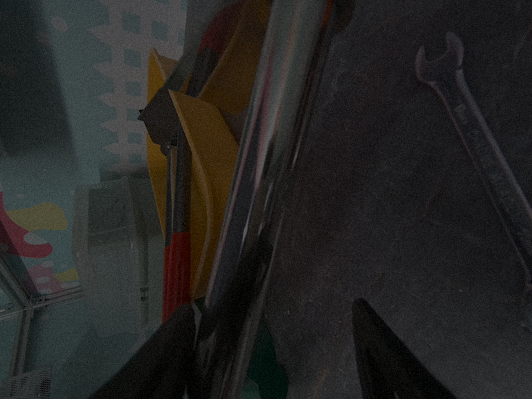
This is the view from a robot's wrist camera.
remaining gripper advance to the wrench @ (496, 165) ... 32 millimeters
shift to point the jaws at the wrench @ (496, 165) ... Right by 99 millimeters; up by 54 millimeters
